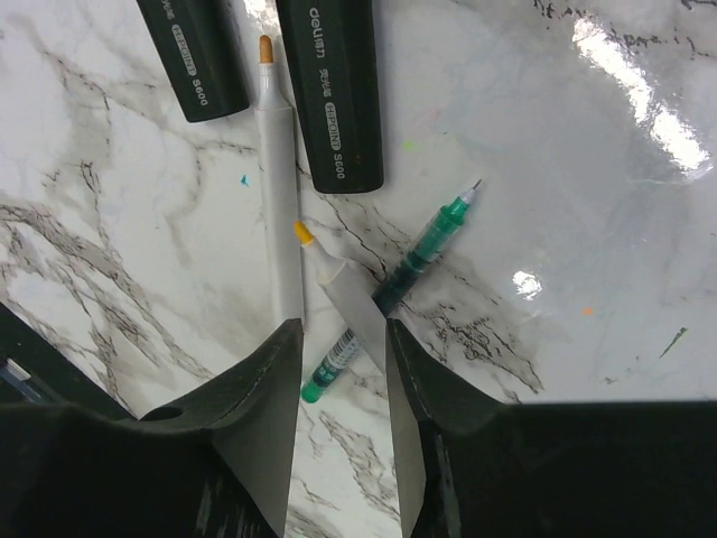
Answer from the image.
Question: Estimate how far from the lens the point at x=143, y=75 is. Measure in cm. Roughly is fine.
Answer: 16 centimetres.

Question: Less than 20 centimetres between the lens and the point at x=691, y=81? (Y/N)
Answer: Y

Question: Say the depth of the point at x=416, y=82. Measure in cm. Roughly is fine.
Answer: 13 centimetres or so.

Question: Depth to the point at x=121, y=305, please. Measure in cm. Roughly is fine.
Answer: It's roughly 22 centimetres from the lens.

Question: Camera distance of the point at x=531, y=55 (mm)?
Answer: Around 119 millimetres.

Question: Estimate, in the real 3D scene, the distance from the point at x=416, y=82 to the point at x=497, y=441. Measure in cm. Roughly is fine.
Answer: 12 centimetres or so.

